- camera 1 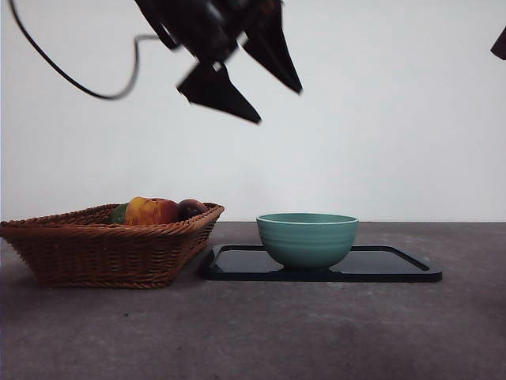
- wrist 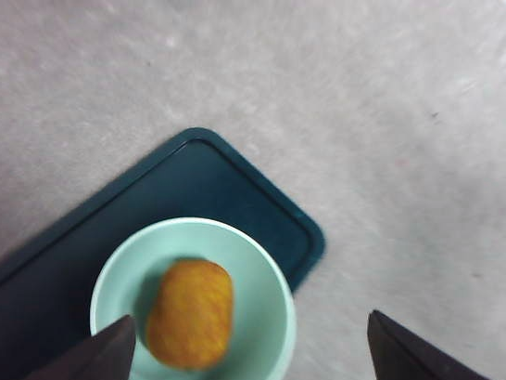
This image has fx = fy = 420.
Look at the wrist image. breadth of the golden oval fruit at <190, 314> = 2.1 inches
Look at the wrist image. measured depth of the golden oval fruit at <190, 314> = 10.3 inches
